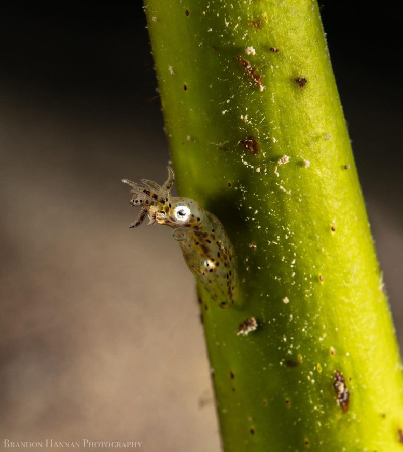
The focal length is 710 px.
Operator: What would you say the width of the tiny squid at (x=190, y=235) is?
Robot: 0.003 meters
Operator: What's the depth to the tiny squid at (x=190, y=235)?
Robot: 0.053 meters
